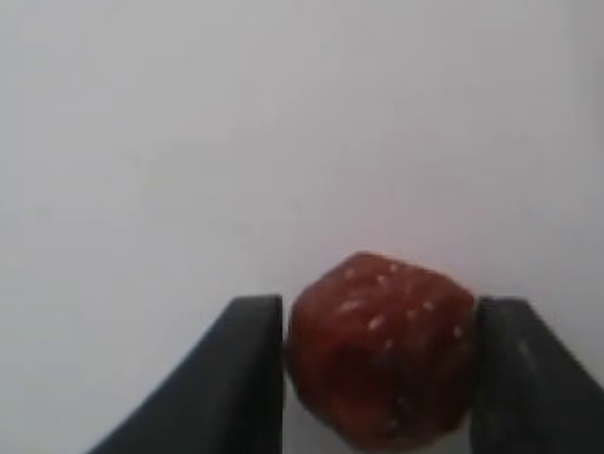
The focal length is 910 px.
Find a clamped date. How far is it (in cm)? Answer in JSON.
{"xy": [383, 358], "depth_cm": 11.2}
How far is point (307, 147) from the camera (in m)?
0.129
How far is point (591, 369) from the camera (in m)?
0.129
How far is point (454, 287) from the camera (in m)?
0.117
